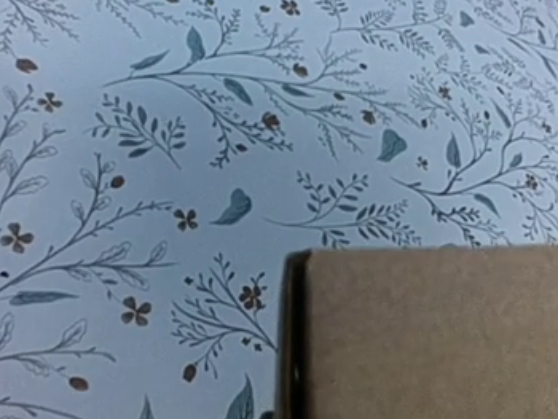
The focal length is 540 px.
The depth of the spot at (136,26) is 30.4 centimetres.
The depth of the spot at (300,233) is 29.4 centimetres.
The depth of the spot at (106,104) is 27.3 centimetres.
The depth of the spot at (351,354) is 5.3 centimetres.
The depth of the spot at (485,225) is 36.9 centimetres.
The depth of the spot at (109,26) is 29.5 centimetres.
